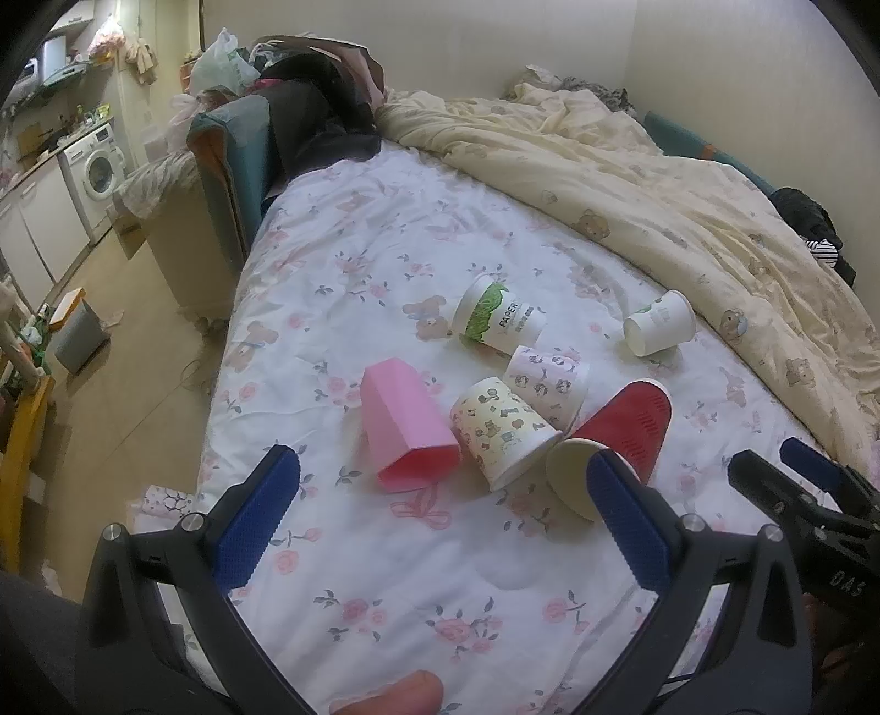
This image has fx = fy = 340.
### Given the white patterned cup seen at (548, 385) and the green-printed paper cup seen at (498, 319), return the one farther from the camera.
The green-printed paper cup sits farther back.

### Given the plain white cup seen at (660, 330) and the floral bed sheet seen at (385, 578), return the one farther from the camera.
The plain white cup sits farther back.

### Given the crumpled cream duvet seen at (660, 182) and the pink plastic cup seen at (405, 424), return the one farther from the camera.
The crumpled cream duvet sits farther back.

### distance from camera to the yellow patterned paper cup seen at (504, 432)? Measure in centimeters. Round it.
Around 23 cm.

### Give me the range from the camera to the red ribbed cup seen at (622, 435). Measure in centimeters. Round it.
About 22 cm.

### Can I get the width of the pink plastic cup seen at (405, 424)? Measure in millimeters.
Best guess: 60 mm.

